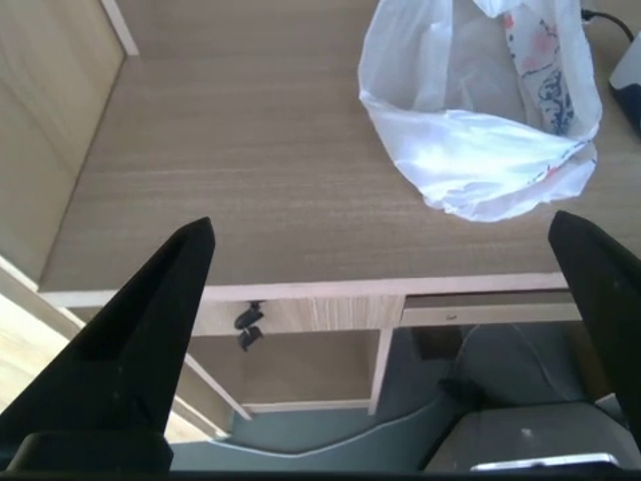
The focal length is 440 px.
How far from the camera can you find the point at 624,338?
3.59 inches

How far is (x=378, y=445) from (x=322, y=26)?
0.82m

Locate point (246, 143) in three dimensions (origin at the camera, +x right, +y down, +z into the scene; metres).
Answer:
(-0.076, -0.100, 0.469)

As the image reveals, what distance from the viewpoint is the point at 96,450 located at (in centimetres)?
7.0

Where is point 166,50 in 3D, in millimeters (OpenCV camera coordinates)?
(-192, -238, 568)

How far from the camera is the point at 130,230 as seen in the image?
41.2 centimetres

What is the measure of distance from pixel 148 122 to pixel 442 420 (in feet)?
2.77

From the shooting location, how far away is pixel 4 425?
0.07m

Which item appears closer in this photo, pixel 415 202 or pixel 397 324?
pixel 415 202

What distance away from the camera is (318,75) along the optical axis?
53.0 cm

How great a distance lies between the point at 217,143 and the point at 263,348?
606 millimetres

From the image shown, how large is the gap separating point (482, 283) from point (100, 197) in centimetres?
36.5

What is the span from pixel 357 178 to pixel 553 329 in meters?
0.89

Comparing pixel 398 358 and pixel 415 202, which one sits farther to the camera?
pixel 398 358

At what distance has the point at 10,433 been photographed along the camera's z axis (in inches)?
2.74

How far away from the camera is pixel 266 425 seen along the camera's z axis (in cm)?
98.9

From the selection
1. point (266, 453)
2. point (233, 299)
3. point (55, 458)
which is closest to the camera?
point (55, 458)

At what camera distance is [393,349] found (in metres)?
1.06

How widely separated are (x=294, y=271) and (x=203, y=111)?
9.22 inches

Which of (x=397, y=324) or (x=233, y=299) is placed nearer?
(x=233, y=299)

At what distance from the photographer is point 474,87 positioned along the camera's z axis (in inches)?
19.47

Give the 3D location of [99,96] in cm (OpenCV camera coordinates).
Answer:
(-24.2, -15.8, 50.1)

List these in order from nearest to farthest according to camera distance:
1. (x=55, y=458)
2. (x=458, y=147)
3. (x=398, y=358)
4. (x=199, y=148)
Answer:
(x=55, y=458), (x=458, y=147), (x=199, y=148), (x=398, y=358)
